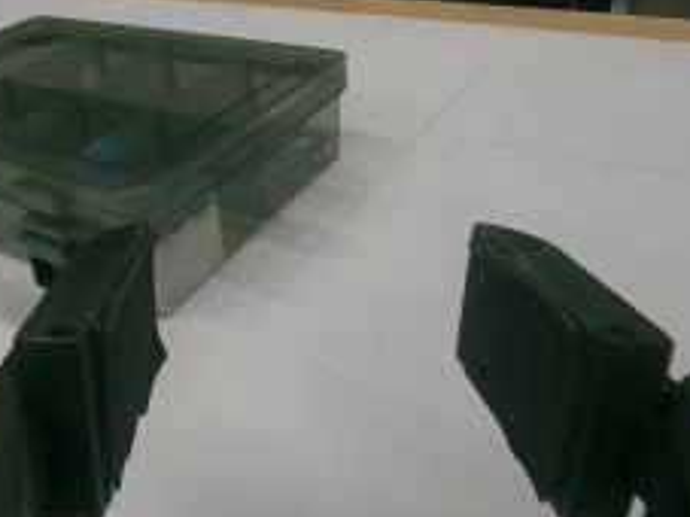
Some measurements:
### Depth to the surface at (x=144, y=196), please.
18.9 cm

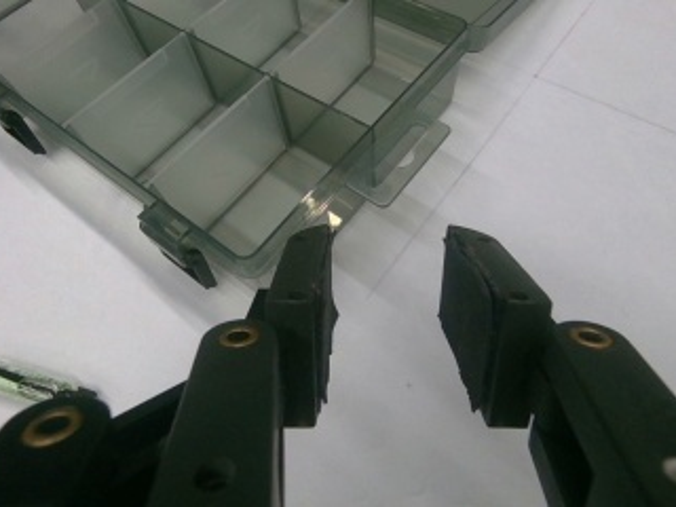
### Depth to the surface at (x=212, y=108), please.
22.4 cm

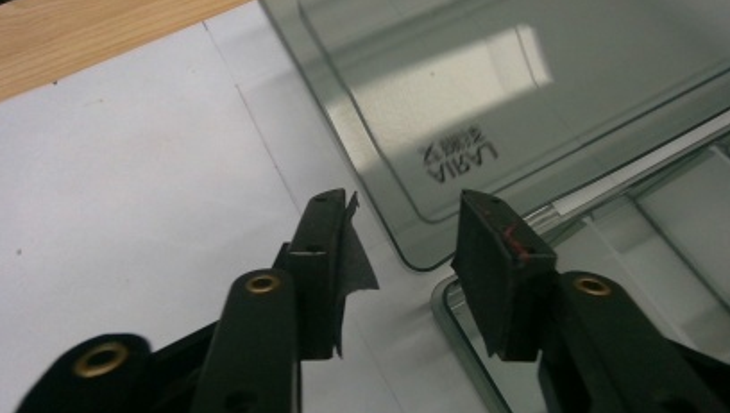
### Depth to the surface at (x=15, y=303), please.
15.3 cm

